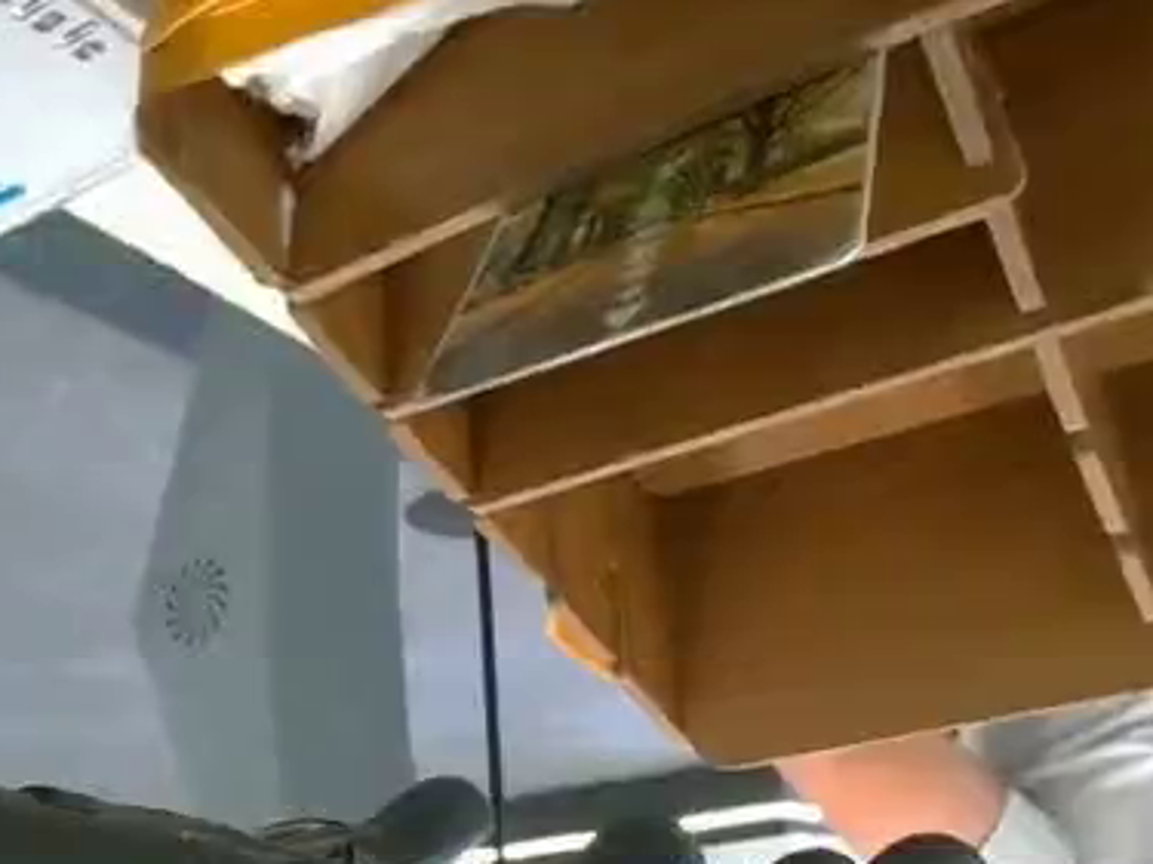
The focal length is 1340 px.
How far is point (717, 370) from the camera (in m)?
0.213
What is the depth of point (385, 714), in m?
1.379
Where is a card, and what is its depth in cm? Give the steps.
Location: (677, 225)
Endpoints: (448, 321), (882, 147)
Span in pixels = sqrt((882 - 448)^2 + (321 - 147)^2) = 468 px
True span: about 5.5 cm
Depth = focal length * true span / span in pixels = 1340 * 5.5 / 468 = 15.7 cm
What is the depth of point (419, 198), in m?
0.186
